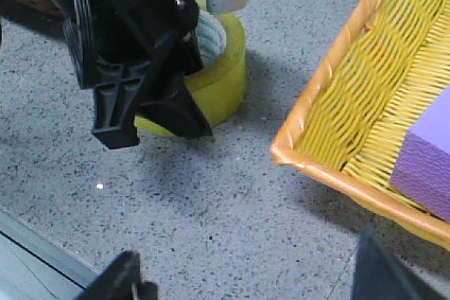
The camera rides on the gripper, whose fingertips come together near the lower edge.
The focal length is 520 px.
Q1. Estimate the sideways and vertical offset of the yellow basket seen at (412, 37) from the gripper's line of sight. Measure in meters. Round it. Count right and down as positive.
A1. (+0.13, +0.00)

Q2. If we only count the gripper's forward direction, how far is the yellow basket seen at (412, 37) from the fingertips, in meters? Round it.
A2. 0.33

